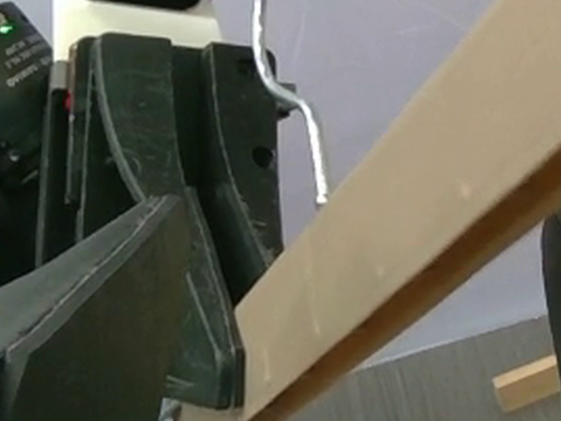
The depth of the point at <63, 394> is 98 mm.
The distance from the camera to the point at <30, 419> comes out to 89 mm.
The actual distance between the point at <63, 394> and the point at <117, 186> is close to 171 mm.
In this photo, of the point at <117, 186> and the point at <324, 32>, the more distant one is the point at <324, 32>.
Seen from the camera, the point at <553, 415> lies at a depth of 638 mm.
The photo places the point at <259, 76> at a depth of 290 mm.
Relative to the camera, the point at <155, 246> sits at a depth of 134 mm.
